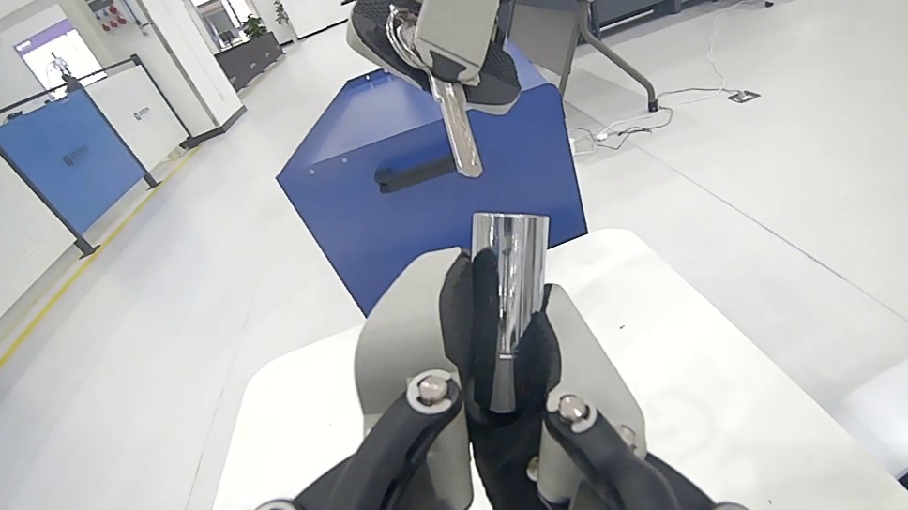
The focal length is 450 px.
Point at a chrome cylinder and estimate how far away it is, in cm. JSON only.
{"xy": [507, 280], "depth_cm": 11.8}
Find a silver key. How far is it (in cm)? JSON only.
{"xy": [459, 132], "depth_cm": 13.7}
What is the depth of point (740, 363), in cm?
43.5
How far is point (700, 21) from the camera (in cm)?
356.9
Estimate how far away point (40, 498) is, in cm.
146.7
